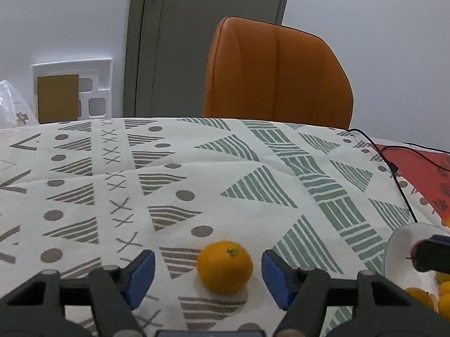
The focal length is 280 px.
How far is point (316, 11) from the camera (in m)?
1.15
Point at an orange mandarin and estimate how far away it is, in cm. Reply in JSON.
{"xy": [223, 271], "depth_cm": 17.9}
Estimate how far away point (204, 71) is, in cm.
152.8
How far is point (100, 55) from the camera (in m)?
1.29
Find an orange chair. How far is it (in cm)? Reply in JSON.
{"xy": [276, 73], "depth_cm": 67.6}
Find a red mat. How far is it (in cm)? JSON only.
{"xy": [437, 171], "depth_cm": 47.6}
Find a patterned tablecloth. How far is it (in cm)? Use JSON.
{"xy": [175, 179], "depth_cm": 28.1}
